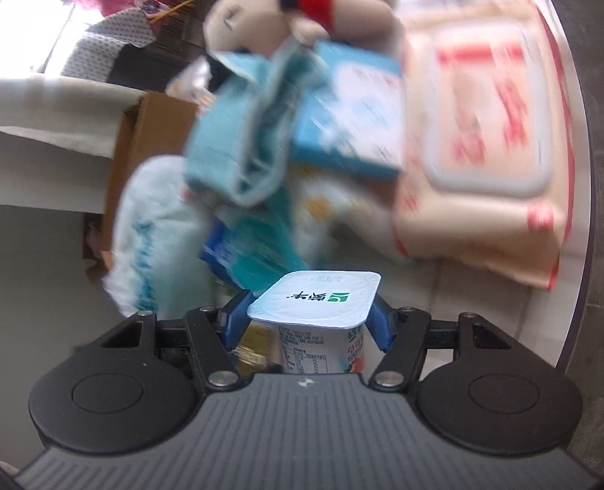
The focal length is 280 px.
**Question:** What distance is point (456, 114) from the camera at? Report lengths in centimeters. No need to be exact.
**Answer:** I'd estimate 13cm.

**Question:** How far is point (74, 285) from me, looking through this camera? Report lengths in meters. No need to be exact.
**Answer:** Depth: 1.24m.

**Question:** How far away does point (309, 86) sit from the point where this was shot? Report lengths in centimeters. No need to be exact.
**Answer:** The depth is 19cm.

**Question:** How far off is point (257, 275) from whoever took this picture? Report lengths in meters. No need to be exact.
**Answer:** Around 0.24m.

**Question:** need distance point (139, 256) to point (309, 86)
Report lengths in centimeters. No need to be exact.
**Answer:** About 27cm, straight-line.

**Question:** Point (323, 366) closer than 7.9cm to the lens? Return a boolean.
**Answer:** False

